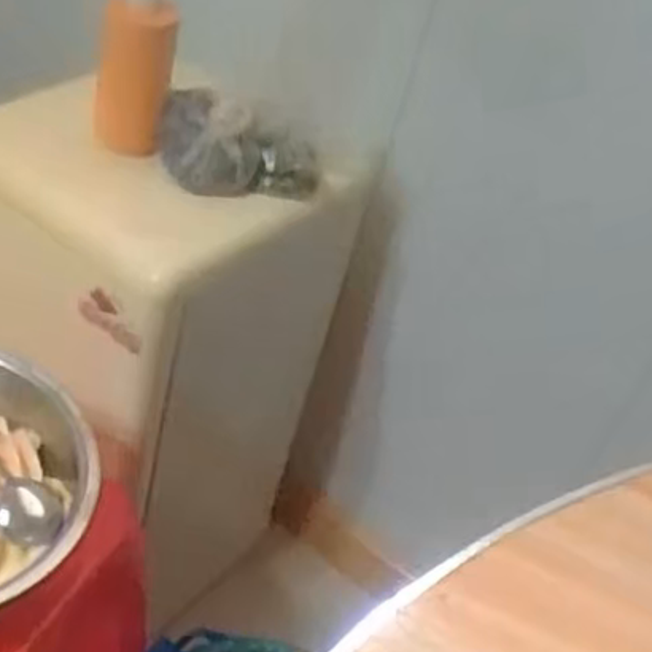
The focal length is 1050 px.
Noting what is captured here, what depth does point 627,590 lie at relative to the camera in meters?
0.538

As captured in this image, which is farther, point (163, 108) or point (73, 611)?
point (163, 108)

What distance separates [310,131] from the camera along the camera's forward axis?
3.476ft

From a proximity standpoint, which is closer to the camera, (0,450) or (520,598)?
(520,598)

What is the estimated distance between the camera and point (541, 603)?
20.42 inches

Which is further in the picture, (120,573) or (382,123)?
(382,123)

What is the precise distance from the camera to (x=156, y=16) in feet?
3.022

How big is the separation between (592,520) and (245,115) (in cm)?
61.6

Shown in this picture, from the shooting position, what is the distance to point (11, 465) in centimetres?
79.0

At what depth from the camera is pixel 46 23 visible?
3.543 feet

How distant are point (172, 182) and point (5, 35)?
35.1 centimetres

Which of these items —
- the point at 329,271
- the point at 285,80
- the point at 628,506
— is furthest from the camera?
the point at 329,271

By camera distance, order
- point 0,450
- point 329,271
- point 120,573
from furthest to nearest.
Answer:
point 329,271 > point 120,573 > point 0,450

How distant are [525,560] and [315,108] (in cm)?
60.5

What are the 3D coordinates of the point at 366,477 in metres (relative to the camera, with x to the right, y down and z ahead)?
(0.053, 0.202, 1.404)

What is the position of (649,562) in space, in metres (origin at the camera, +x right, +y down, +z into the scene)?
(0.165, 0.122, 0.555)

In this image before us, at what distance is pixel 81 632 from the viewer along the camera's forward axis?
908 millimetres

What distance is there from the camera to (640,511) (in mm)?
584

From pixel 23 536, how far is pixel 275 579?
2.384 ft

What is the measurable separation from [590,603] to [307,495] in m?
0.908

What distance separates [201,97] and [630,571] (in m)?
0.667

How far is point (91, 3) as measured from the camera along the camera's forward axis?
3.174ft

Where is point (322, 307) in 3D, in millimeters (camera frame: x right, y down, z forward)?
(-6, -20, 1177)
